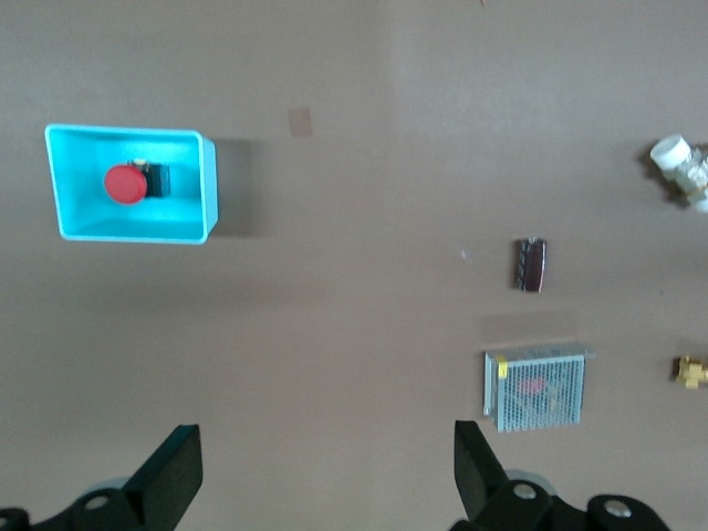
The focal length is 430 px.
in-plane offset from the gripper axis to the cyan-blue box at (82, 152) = Left by 27.3 centimetres, then up by 15.9 centimetres.
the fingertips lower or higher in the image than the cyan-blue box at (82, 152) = Lower.
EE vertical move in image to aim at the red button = Up.
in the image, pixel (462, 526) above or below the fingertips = Below.
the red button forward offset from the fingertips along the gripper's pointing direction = 24.7 centimetres.
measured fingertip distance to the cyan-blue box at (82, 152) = 42.7 centimetres.
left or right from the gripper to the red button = Left.
